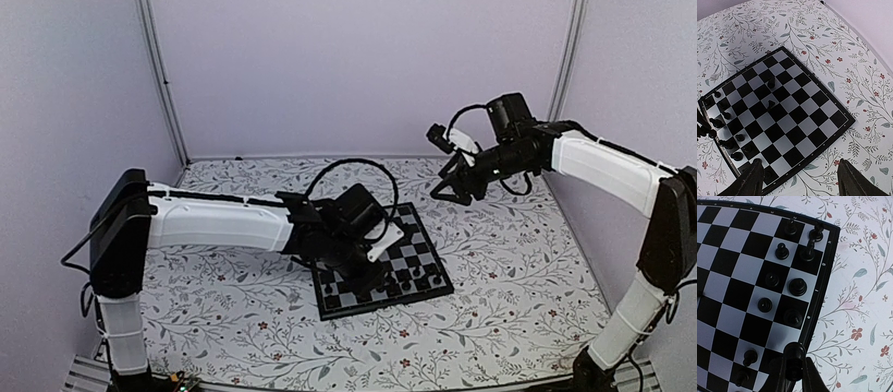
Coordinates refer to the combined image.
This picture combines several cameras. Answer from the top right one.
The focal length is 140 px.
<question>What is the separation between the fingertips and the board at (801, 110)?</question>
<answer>210 millimetres</answer>
